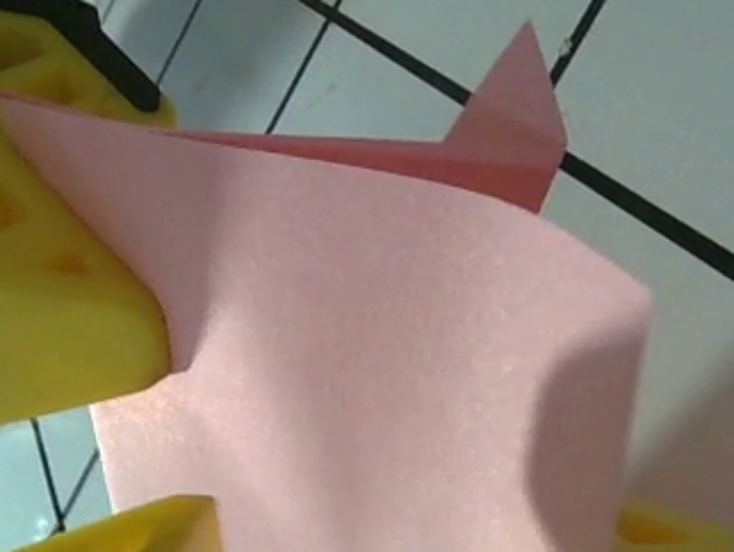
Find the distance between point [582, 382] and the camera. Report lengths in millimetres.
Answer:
approximately 76 mm
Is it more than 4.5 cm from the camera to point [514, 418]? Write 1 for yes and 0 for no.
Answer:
1
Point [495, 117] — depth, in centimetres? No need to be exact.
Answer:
approximately 9 cm
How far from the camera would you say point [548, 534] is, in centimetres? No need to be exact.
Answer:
approximately 8 cm
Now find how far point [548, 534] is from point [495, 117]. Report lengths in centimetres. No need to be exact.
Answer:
approximately 4 cm
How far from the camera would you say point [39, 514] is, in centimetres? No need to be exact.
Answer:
approximately 34 cm
